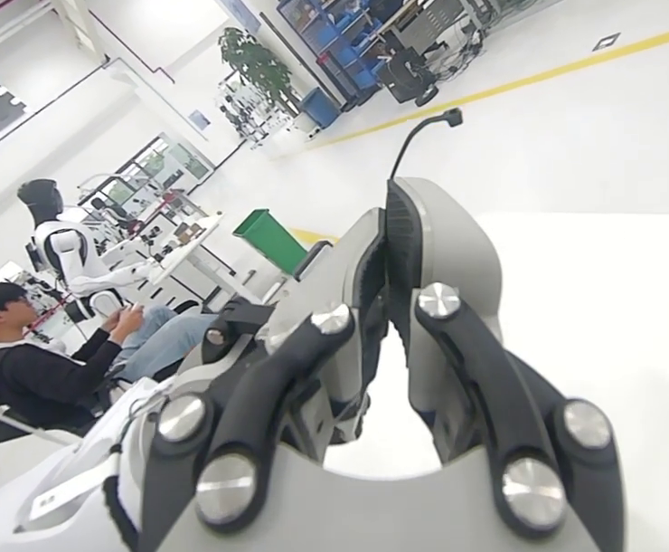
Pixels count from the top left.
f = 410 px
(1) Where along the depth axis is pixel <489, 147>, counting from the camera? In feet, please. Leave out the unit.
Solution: 7.0
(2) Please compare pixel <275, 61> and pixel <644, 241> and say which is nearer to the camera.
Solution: pixel <644, 241>
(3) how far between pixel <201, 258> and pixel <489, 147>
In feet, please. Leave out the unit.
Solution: 7.1
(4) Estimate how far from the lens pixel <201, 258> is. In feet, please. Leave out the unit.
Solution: 10.2
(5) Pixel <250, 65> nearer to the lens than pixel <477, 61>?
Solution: no
